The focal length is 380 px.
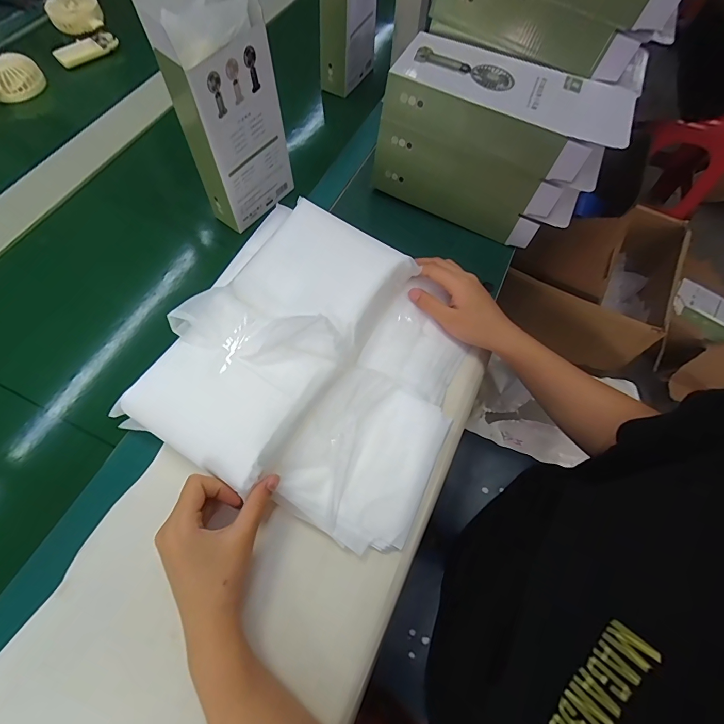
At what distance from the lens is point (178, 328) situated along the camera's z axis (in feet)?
1.143

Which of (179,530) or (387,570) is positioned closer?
(179,530)

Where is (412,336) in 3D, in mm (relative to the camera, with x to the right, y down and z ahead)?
(56, -27, 419)

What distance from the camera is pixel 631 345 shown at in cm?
88.7

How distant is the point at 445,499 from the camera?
1.751ft

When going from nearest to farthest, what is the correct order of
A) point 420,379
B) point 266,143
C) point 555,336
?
point 420,379
point 266,143
point 555,336

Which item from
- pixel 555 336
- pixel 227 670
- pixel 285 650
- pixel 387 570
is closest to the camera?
pixel 227 670

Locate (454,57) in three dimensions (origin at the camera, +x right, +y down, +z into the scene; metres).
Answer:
(0.104, -0.342, 0.430)

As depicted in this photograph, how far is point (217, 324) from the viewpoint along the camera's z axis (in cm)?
35.0

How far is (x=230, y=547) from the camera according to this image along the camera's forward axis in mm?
294

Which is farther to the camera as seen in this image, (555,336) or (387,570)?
(555,336)

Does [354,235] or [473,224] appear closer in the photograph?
[354,235]

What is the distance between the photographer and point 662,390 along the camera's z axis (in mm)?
1248

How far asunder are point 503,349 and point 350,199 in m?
0.302

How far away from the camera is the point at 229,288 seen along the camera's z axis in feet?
1.253

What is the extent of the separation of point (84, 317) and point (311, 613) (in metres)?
0.482

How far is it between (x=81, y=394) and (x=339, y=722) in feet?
1.289

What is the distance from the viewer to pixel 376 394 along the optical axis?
382 millimetres

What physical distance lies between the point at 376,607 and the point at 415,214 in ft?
1.541

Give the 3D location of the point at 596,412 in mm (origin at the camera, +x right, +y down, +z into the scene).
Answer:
(245, 53, 401)

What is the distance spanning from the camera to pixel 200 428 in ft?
1.072

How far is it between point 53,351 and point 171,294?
0.624 ft

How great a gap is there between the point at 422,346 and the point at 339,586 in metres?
0.245
